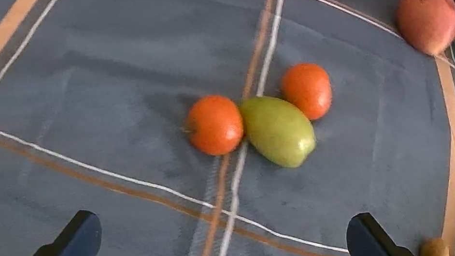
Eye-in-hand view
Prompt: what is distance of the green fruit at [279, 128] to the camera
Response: 17.6 cm.

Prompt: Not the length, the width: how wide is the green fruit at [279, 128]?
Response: 3.6 cm.

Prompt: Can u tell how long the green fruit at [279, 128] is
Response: 5.2 cm.

